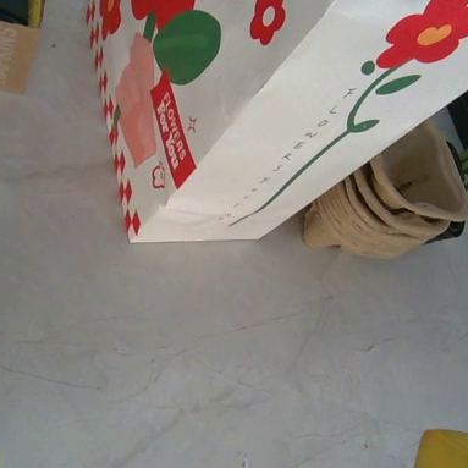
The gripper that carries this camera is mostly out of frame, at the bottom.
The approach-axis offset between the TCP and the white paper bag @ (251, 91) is 153 mm.
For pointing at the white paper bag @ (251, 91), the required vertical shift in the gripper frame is up.
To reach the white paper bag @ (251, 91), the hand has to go right.
